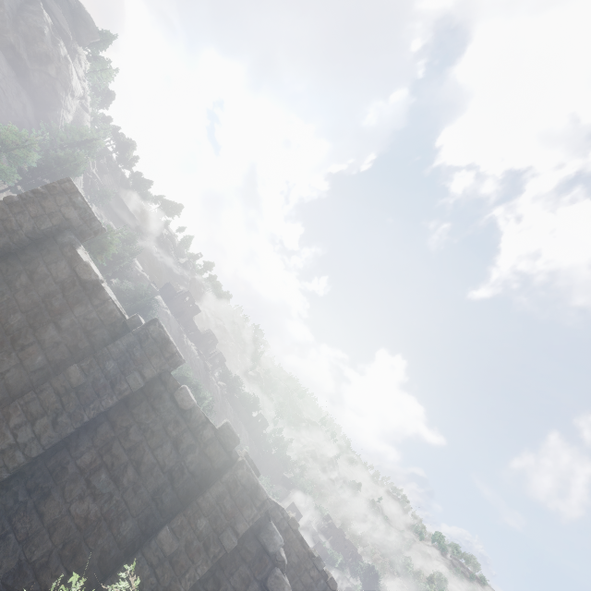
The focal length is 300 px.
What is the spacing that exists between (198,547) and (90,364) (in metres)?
4.88

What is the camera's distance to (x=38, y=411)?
6.64 metres

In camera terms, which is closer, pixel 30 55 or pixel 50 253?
pixel 50 253

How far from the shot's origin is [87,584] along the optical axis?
626cm

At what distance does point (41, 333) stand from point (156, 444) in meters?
4.05

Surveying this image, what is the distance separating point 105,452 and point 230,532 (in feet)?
11.4

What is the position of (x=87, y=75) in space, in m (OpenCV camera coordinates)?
(-51.18, -54.13, 72.62)

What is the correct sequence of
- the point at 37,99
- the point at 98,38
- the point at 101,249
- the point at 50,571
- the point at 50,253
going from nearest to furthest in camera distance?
the point at 50,571 < the point at 50,253 < the point at 101,249 < the point at 37,99 < the point at 98,38

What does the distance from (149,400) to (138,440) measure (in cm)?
93

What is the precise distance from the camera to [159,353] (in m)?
7.62

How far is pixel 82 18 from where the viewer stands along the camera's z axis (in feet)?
190

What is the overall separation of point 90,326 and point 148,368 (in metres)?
2.01

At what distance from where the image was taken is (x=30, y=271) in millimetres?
7883

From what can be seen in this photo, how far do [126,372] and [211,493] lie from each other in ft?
11.7

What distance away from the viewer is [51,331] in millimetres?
7543

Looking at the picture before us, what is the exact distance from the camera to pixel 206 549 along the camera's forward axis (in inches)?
261

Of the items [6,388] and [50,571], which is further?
[6,388]

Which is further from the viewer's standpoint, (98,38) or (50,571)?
(98,38)

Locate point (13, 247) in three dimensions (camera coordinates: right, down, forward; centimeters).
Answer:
(-742, -128, 777)

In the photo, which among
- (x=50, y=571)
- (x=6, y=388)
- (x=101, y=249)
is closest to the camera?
(x=50, y=571)

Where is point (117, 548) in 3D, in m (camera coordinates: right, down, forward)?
(-3.94, 5.62, 6.55)

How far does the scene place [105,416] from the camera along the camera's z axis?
7.25m

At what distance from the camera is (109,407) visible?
7.15 metres
